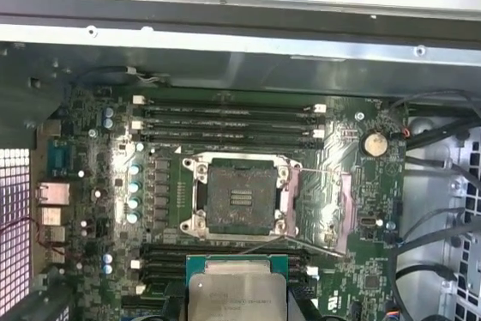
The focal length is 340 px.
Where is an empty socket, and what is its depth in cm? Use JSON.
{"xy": [241, 197], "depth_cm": 29.5}
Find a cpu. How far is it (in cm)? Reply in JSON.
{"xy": [235, 311], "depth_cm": 14.4}
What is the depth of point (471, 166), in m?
0.303
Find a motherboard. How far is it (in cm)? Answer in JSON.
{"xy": [346, 269], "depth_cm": 30.4}
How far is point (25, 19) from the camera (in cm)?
13.9
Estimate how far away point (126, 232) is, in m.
0.296
